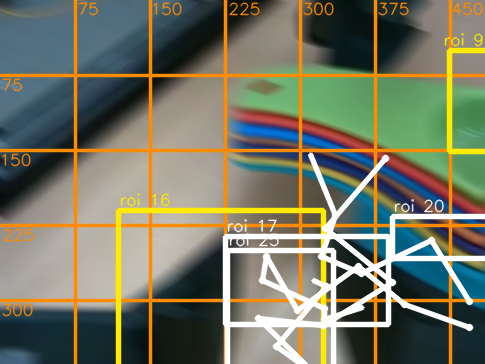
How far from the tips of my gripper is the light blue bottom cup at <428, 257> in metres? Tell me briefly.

0.051 m away.

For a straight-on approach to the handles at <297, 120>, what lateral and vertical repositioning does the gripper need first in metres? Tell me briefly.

I'd say 0.009 m to the right and 0.035 m up.

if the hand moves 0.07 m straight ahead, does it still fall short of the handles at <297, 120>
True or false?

False

